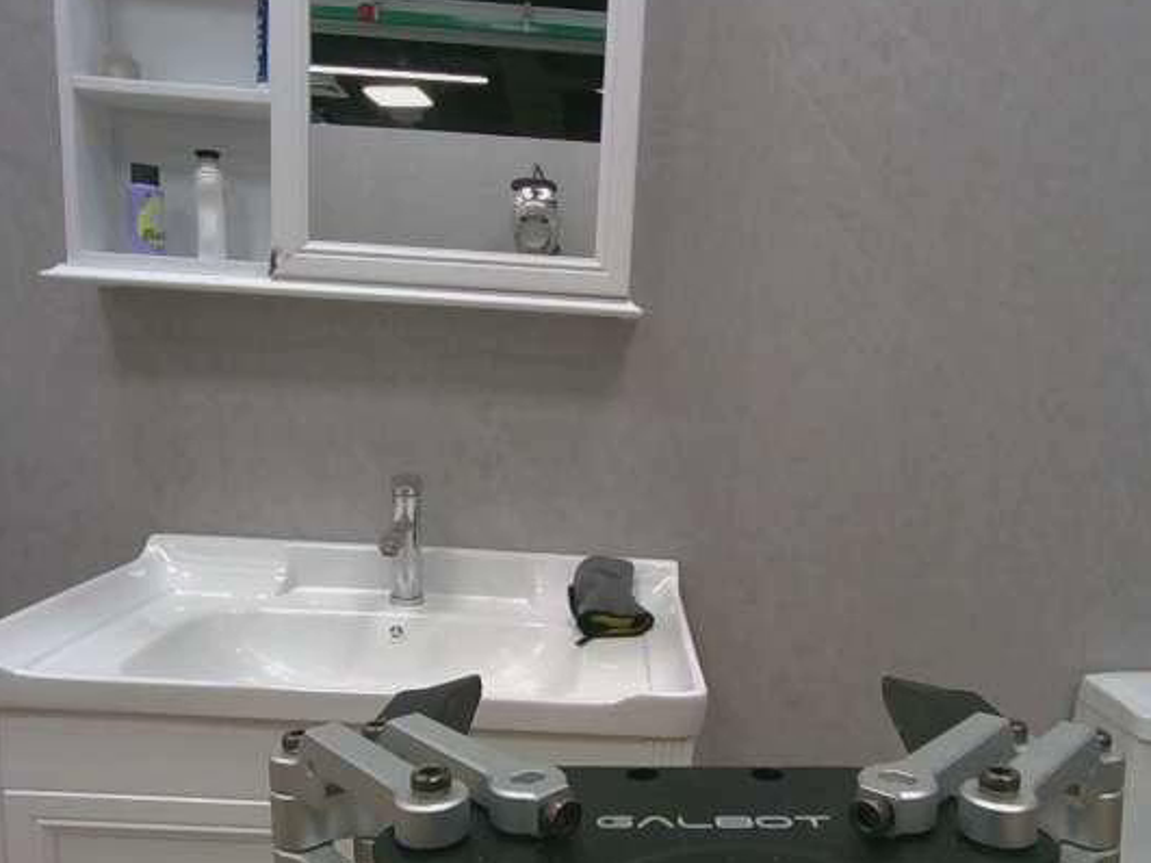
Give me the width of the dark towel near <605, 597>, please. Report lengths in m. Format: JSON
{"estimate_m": 0.095}
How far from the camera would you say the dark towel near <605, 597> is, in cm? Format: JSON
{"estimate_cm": 114.1}
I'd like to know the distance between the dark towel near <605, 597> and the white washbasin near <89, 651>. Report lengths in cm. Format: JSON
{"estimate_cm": 61.1}
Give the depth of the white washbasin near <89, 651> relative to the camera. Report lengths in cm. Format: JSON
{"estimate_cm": 96.0}
